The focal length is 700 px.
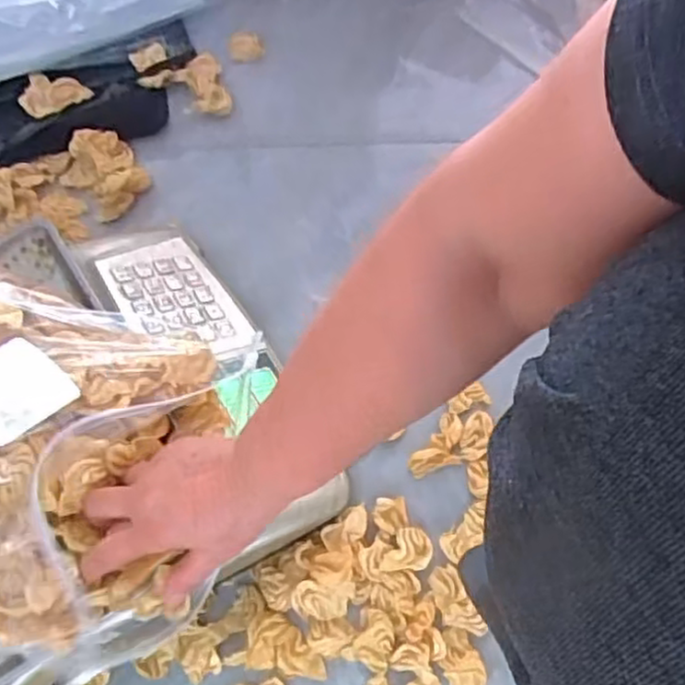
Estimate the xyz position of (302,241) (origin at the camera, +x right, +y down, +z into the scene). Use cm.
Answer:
(-3.5, -9.4, 74.8)

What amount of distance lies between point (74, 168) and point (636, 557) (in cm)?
78.9

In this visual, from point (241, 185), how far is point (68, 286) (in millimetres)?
221

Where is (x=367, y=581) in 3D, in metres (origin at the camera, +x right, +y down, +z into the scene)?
(0.023, 0.208, 0.573)

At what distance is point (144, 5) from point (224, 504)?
2.086ft

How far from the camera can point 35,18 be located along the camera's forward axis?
0.831m

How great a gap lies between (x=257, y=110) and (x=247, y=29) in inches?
4.24

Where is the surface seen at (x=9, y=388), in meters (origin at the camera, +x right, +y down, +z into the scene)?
(-0.203, 0.034, 0.459)

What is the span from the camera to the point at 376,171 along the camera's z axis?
78.0 cm

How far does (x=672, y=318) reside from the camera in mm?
160

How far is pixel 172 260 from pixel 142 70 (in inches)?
10.11

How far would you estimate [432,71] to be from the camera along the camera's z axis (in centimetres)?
83.5

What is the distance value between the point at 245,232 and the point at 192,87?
19.8cm

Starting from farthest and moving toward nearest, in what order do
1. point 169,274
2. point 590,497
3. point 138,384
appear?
point 169,274 > point 138,384 > point 590,497

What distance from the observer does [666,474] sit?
0.140 meters

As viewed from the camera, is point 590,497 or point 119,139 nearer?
point 590,497

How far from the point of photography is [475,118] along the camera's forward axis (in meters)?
0.803

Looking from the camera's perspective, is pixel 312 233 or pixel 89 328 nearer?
pixel 89 328

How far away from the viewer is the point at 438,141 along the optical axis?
31.11 inches

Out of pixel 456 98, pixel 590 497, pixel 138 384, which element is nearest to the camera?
pixel 590 497

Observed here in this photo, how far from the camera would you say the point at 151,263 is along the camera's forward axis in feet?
2.297

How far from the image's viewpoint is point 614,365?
165mm
